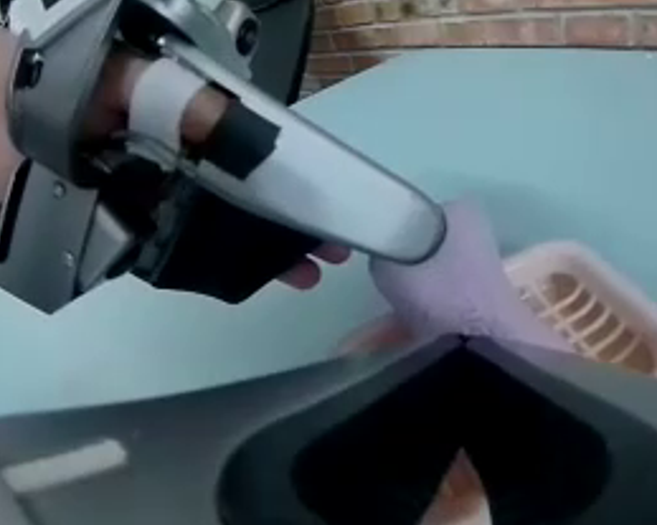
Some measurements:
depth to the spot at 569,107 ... 302 millimeters
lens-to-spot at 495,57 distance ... 477 millimeters
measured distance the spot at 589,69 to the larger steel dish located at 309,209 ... No larger steel dish in this image
